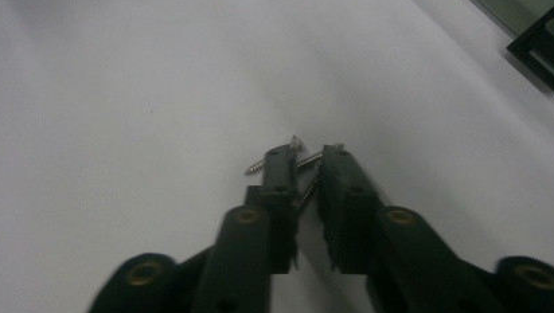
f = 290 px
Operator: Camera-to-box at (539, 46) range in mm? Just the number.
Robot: 105
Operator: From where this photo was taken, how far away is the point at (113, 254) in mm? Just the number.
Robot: 113
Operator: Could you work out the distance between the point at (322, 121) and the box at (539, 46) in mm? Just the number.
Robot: 82
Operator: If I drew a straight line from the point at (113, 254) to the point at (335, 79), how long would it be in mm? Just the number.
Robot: 114
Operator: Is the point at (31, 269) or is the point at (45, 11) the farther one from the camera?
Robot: point at (45, 11)
